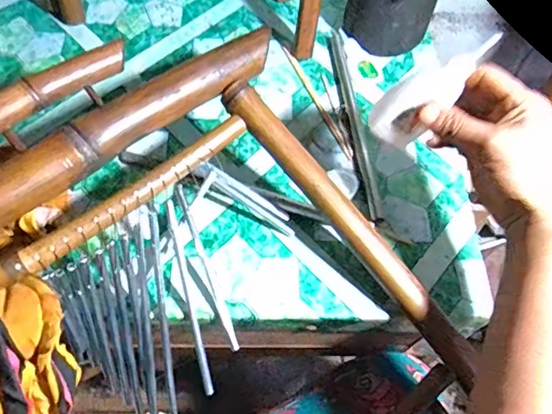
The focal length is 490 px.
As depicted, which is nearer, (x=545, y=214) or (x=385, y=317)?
(x=545, y=214)

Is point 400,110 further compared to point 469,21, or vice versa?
point 469,21

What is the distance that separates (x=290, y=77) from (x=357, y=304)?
0.26 m

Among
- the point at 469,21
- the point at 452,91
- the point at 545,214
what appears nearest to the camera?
the point at 545,214

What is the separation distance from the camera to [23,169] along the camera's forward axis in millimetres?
330

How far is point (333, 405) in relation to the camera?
18.09 inches

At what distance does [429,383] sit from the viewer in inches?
15.06

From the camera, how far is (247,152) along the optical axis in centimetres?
48.3

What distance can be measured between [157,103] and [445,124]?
0.21 meters

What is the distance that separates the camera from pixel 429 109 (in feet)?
1.15

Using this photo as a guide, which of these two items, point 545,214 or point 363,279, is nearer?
point 545,214

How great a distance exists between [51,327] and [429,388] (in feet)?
0.91

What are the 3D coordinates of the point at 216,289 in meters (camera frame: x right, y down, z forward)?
(-0.049, 0.069, 0.411)

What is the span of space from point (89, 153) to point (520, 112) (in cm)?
30.0

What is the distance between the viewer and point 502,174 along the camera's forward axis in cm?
32.5

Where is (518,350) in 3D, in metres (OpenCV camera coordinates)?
(0.145, 0.086, 0.296)

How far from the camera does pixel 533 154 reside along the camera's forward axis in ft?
1.07

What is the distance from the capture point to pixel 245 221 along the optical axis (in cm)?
44.6

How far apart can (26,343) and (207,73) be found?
0.23 metres

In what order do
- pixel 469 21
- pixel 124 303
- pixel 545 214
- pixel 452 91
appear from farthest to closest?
pixel 469 21 → pixel 124 303 → pixel 452 91 → pixel 545 214

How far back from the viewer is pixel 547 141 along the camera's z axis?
1.075ft

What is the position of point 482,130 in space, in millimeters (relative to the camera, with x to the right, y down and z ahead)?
(140, -52, 335)

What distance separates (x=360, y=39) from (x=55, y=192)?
14.13 inches
